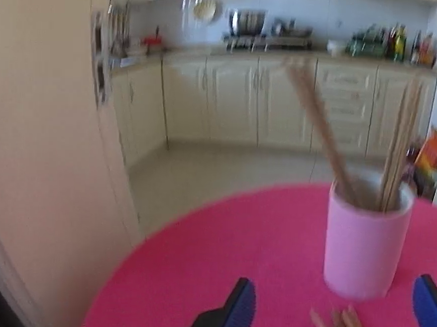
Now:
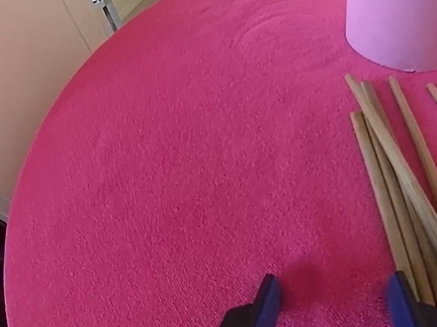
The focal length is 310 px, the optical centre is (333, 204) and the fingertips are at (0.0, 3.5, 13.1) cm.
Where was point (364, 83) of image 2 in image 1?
[335, 313]
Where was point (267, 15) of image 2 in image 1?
[273, 252]
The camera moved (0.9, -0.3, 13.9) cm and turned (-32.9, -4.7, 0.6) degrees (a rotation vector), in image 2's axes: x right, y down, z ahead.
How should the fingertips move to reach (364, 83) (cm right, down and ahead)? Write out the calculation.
Same point in image 1: (335, 313)
Lens distortion: too large to triangulate
Estimated depth ≈ 17.5 cm
Right of the camera ≈ 1.8 cm
Down from the camera ≈ -7.3 cm
From the fingertips = (right, down, depth) − fingertips = (1.8, -7.3, 17.5) − (0.0, 3.5, 13.1) = (1.8, -10.8, 4.4) cm
Would closing now pinch that exact spot? no
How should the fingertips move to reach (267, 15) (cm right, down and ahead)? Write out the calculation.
Same point in image 1: (273, 252)
Lens distortion: too large to triangulate
Estimated depth ≈ 21.1 cm
Right of the camera ≈ -5.3 cm
Down from the camera ≈ -15.2 cm
From the fingertips = (right, down, depth) − fingertips = (-5.3, -15.2, 21.1) − (0.0, 3.5, 13.1) = (-5.3, -18.7, 8.0) cm
Would closing now pinch that exact spot? no
